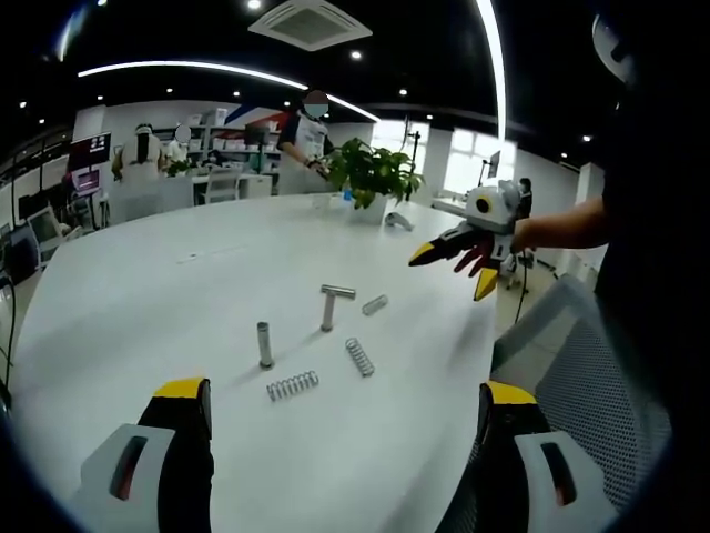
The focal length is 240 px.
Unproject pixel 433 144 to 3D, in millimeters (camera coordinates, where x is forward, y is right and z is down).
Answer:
(4598, 1852, -2981)

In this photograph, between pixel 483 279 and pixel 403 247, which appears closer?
pixel 483 279

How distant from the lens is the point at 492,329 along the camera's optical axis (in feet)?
1.144

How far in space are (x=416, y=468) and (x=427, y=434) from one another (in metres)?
0.039

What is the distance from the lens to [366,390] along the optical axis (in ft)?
0.733

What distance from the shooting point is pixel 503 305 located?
7.793 ft

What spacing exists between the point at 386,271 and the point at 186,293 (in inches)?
15.59

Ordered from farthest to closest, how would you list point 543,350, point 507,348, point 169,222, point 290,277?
1. point 169,222
2. point 290,277
3. point 507,348
4. point 543,350

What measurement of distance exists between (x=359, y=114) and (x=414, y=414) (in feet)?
20.714

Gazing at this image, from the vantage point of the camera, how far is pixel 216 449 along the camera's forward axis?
129 millimetres

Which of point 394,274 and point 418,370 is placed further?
point 394,274

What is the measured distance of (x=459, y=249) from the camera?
345 mm

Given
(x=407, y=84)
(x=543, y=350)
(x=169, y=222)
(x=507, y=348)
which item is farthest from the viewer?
(x=407, y=84)

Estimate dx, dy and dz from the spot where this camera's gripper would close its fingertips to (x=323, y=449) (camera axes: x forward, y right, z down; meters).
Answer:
(0.040, -0.028, 0.087)

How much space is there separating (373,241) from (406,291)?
0.295 m

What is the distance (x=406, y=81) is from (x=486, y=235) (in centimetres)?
462.1

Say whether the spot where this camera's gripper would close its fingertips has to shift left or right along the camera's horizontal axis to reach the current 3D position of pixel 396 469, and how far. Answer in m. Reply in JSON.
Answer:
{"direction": "right", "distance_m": 0.033}

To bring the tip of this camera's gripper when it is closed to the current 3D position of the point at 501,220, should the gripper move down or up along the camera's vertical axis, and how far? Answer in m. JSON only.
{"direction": "up", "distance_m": 0.136}

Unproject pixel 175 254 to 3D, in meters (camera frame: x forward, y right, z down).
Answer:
(0.428, -0.408, -0.045)

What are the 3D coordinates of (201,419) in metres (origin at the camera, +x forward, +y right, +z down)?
(0.063, -0.057, 0.055)

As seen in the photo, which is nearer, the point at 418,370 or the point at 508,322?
the point at 418,370

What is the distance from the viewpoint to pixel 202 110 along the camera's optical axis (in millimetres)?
3125

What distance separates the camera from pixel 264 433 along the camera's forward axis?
0.519 feet

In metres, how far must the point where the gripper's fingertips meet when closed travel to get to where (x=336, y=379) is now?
0.130

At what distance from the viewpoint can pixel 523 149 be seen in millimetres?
3491

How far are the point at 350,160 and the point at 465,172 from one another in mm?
4741

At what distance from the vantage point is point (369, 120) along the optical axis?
4968 mm
